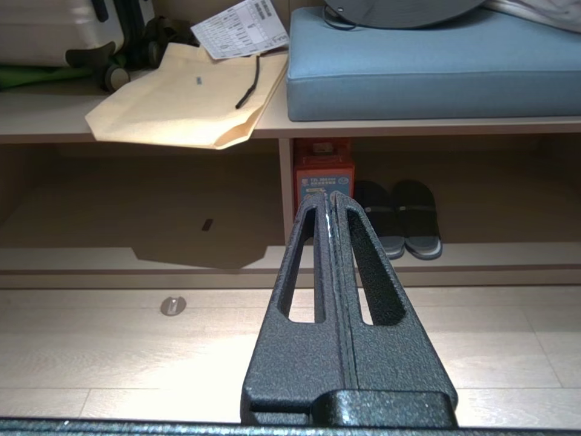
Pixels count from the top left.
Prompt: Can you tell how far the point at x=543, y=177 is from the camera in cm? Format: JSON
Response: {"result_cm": 111.8}

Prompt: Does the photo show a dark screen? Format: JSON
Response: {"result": false}

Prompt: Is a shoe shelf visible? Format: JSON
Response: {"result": true}

